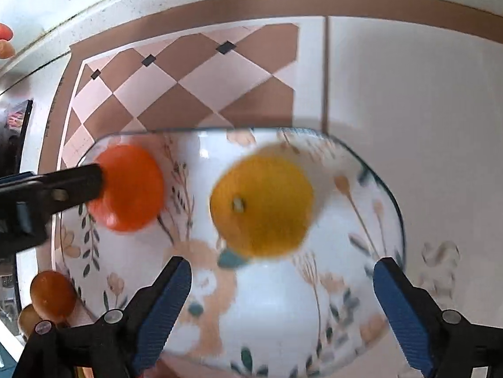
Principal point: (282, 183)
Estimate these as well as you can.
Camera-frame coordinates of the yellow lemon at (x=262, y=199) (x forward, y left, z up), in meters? [0.125, 0.009, -0.005]
